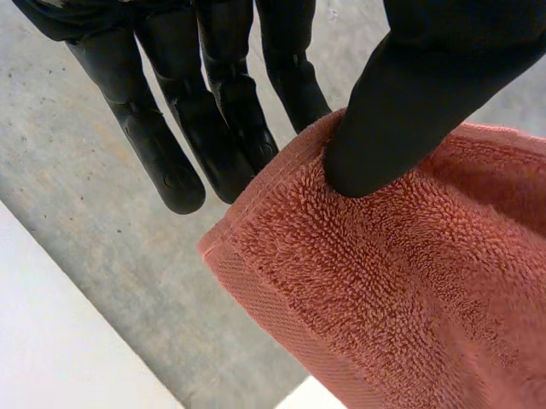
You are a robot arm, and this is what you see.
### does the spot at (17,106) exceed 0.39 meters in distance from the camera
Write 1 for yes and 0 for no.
1

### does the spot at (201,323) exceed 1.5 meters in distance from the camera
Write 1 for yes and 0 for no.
0

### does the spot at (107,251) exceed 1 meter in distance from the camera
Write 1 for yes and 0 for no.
0

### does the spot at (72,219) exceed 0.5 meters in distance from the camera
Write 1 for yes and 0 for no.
1

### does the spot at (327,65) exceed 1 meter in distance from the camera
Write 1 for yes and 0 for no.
0

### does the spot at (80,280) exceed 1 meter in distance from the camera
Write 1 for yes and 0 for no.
0

